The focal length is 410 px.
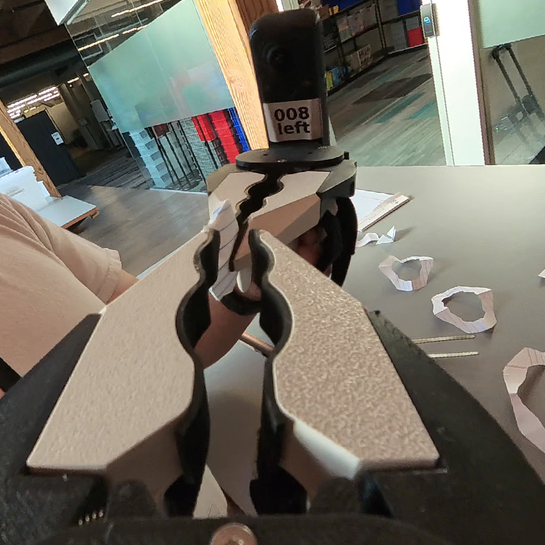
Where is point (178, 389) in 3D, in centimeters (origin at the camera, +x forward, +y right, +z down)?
(7.5, -1.8, 2.2)

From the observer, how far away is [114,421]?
68 mm

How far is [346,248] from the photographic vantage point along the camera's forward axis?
0.287 m

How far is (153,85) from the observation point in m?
4.366

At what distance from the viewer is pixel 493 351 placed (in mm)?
469

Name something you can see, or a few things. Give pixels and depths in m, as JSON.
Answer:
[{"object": "grey table", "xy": [491, 202], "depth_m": 0.719}]

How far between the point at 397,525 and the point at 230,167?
0.243 m

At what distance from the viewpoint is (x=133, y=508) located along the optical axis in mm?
56

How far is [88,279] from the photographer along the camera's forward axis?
0.448 m

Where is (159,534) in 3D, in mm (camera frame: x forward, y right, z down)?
(51, -15, 33)

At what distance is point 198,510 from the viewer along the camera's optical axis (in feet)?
1.270

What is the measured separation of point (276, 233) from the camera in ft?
0.602
